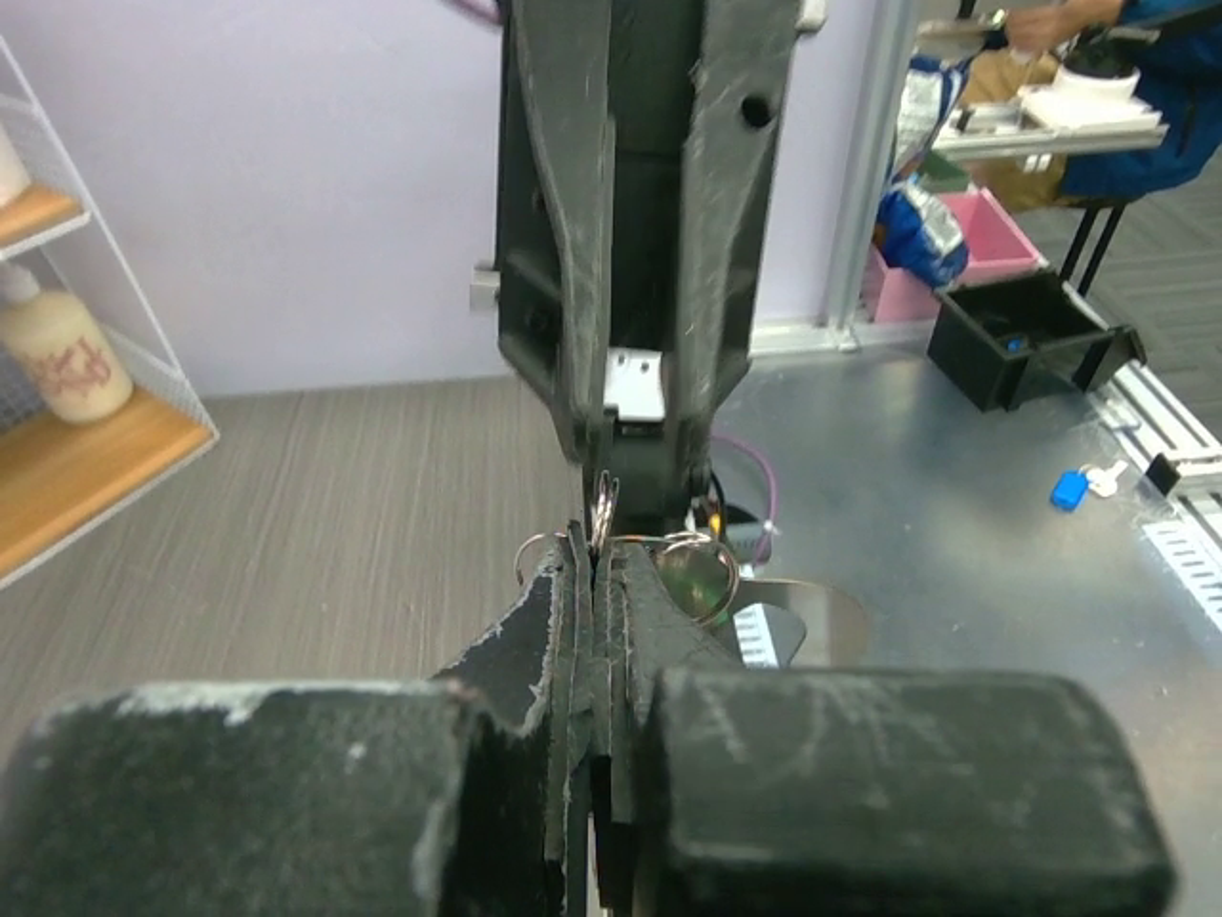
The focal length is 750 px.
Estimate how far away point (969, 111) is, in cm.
121.4
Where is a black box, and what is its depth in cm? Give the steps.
Position in the image: (1037, 362)
Edge pixels: (931, 359), (1100, 325)
Span in the image = √((1100 − 931)² + (359 − 325)²) = 172 px
True span ≈ 16.5 cm
Depth = focal length × true span / span in the image = 750 × 16.5 / 172 = 71.9 cm
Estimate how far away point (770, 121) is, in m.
0.162
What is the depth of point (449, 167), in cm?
69.5
